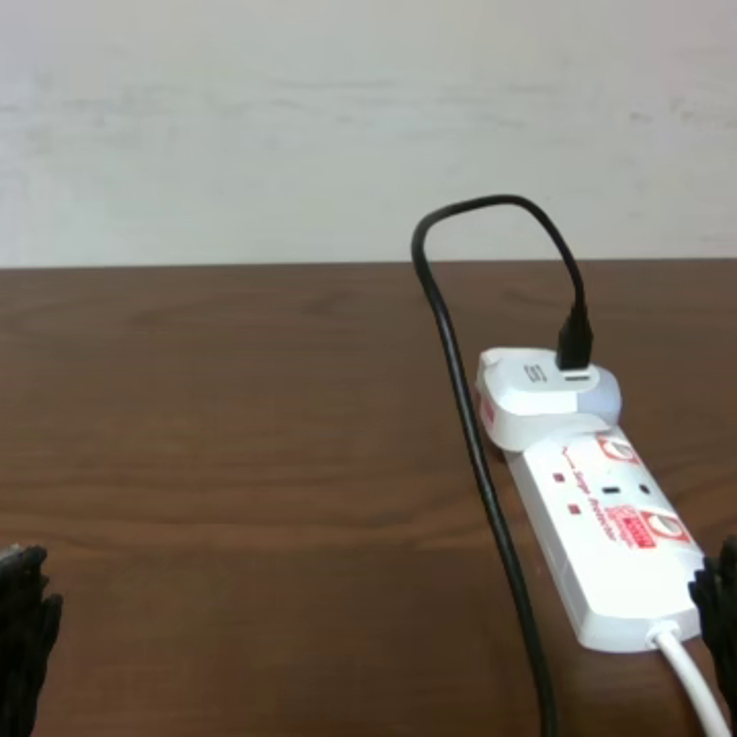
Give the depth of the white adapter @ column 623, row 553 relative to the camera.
28.3 cm
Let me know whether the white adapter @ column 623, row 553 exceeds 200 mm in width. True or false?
false
